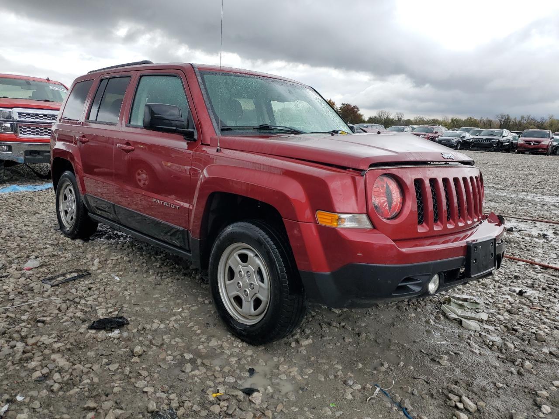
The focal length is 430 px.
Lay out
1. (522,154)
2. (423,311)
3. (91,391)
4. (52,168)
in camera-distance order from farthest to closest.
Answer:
(522,154) → (52,168) → (423,311) → (91,391)

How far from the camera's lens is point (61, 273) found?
155 inches

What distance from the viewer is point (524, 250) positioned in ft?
16.8

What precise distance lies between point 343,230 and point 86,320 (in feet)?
6.67

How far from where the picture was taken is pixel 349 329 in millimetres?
3113

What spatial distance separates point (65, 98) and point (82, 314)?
3.13 m

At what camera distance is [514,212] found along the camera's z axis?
24.1ft

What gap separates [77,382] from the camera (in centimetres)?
237

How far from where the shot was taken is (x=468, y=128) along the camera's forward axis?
37219mm

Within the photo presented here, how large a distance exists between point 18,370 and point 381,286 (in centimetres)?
212

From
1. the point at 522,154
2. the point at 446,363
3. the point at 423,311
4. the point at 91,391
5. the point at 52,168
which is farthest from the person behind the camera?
the point at 522,154

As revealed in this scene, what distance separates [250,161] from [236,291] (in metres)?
0.90

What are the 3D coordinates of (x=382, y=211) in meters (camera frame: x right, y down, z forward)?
(0.57, 0.01, 2.36)

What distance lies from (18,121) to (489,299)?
28.3ft

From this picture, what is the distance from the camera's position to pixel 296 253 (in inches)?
96.0

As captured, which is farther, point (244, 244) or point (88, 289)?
point (88, 289)

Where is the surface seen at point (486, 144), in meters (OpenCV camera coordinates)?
(14.02, -4.42, 28.91)

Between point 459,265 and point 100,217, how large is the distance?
343 cm

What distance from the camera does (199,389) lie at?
7.84 ft

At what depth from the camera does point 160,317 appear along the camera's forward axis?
3.17 meters

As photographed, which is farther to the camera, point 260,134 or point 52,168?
point 52,168

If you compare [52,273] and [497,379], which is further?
[52,273]

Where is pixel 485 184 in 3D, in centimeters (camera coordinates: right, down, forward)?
(528, -63, 1096)
